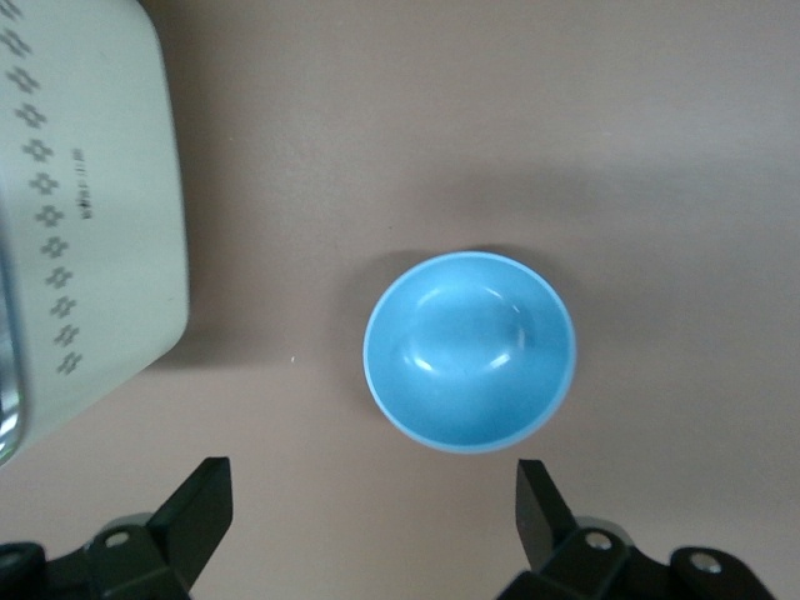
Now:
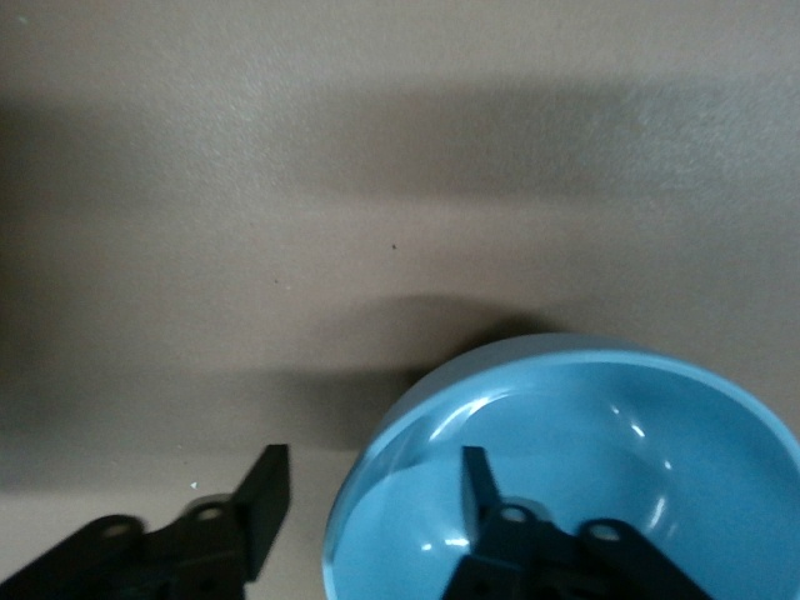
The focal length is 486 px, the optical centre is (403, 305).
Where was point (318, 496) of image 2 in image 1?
[357, 362]
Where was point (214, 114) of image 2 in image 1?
[308, 172]
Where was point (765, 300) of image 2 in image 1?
[570, 244]
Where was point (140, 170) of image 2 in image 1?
[274, 198]
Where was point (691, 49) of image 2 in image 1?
[513, 133]
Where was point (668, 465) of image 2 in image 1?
[526, 324]
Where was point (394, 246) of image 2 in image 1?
[389, 227]
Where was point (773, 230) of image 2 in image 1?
[566, 210]
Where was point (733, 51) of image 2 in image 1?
[531, 133]
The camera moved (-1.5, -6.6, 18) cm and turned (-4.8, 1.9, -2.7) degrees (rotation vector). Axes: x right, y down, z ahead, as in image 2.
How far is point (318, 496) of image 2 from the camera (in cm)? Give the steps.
Same point in image 1: (357, 362)
Lens distortion: small
With the camera's turn undone = (357, 362) rotated by (4.8, -1.9, 2.7) degrees = (339, 319)
Parallax in y = 319 − 496 = -177 px
Pixels from centre = 319 − 305 = 14 px
Depth = (focal length × move down − pixels from centre × move ahead) ÷ parallax = (486 × (-6.6) − 14 × 18) ÷ (-177) = (-3207.6 − 252) ÷ (-177) = -3459.6 ÷ (-177) = 19.5 cm
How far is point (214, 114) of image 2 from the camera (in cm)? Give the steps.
Same point in image 1: (308, 172)
Lens distortion: small
With the camera's turn undone = (308, 172) rotated by (4.8, -1.9, 2.7) degrees = (296, 121)
Parallax in x = 296 − 214 = 82 px
Pixels from centre = 296 − 403 = -107 px
Depth = (focal length × move right − pixels from centre × move ahead) ÷ parallax = (486 × (-1.5) − (-107) × 18) ÷ 82 = (-729 − (-1926)) ÷ 82 = 1197 ÷ 82 = 14.6 cm
